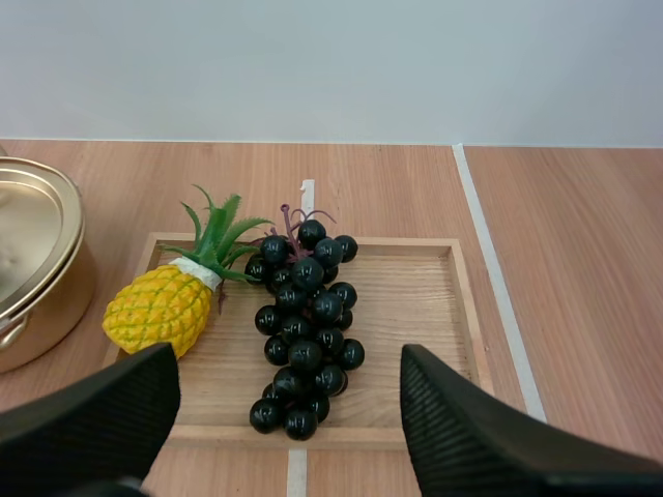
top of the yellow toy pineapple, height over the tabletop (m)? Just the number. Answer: 0.077
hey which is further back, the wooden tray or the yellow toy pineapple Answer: wooden tray
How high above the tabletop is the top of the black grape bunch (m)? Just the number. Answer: 0.070
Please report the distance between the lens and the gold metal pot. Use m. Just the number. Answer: 0.251
